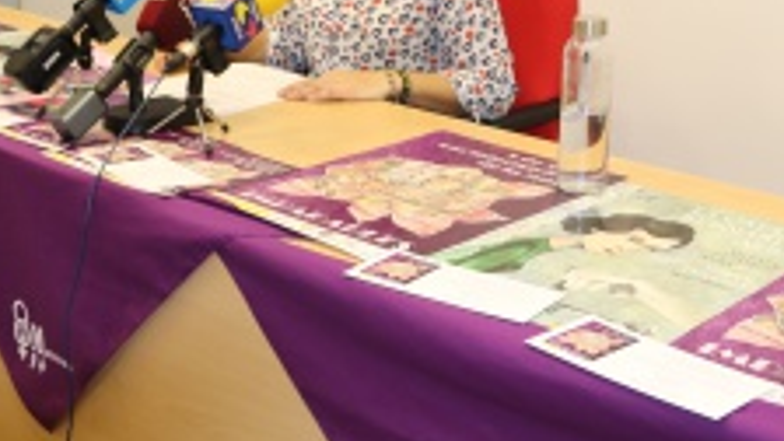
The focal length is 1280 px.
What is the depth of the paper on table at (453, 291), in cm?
125.9
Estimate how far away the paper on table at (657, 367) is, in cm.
109.1
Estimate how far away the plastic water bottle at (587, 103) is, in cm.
157.2
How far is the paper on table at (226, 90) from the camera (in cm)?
205.7
